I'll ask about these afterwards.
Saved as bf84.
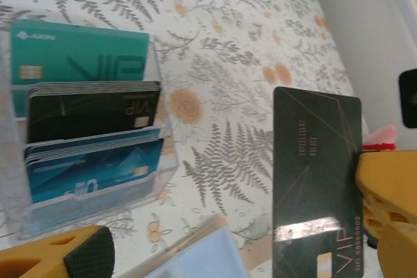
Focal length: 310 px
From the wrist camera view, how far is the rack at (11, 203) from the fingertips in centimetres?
approximately 18.1 cm
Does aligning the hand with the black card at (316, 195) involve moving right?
yep
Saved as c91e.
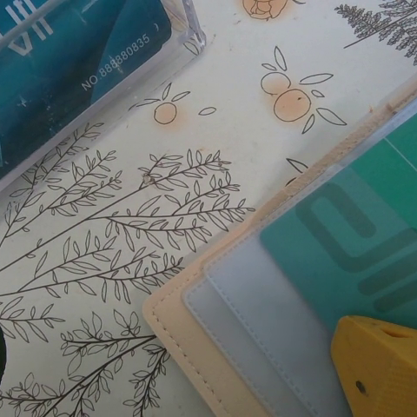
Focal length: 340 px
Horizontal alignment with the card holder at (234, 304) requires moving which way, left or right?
right
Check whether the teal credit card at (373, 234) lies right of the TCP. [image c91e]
yep
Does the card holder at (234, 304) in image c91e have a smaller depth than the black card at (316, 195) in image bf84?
yep
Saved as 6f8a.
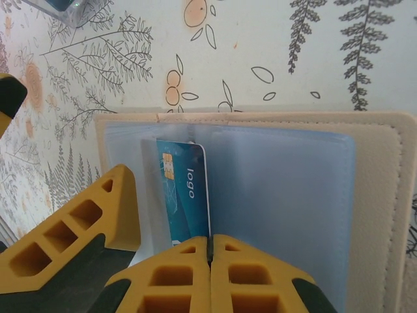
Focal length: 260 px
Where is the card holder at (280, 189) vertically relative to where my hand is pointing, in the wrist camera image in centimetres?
2.2 cm up
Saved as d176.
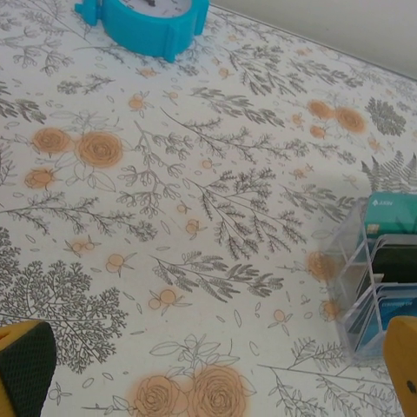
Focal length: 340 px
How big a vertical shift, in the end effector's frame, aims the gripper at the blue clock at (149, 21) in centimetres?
9.6 cm up
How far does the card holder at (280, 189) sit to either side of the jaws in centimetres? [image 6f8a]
2.4 cm to the right
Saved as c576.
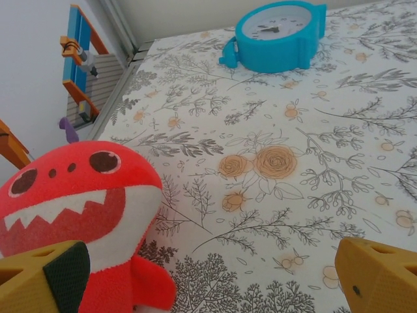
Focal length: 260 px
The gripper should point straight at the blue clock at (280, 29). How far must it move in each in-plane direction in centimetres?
9.1 cm to the right, then 7.9 cm up
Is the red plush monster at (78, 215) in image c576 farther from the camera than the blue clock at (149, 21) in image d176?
nope
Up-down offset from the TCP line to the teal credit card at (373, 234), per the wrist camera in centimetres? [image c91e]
2.6 cm up
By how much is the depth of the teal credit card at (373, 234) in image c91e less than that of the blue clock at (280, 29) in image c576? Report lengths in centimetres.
23.9 cm
